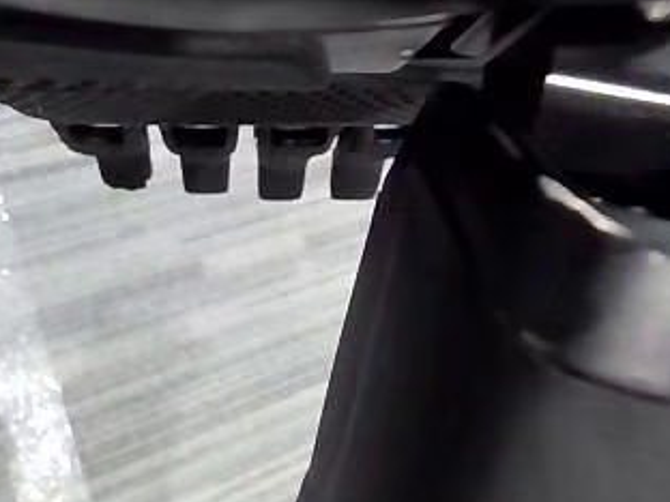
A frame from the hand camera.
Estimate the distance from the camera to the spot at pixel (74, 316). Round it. It's 57 cm away.
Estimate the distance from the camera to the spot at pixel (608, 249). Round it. It's 5 cm away.
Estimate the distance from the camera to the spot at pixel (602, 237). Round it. It's 5 cm away.
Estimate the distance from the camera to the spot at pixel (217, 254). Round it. It's 65 cm away.
